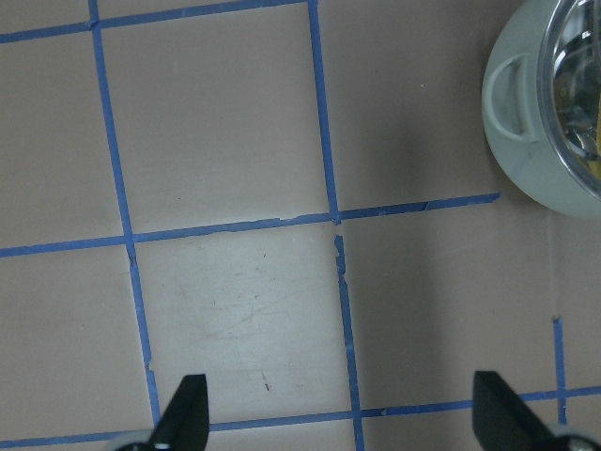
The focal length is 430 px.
[request] Tell me the end-effector-frame translation to the lid. Report lengths in centimetres. Answer in JSON. Positive means left and down and forward.
[reply] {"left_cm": -24.5, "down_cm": -19.6, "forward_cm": 27.7}
